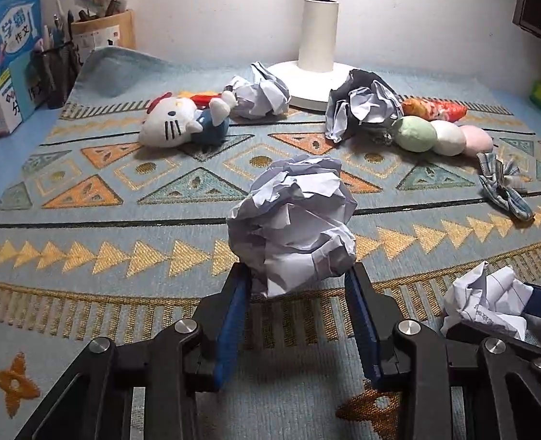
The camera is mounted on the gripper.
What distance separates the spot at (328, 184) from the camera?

11.4 cm

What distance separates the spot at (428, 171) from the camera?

23.3 cm

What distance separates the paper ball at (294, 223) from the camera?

10.9 cm

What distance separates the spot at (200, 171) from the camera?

23.1 cm

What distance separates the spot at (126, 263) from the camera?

16.8 cm

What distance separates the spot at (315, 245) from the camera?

10.9 cm

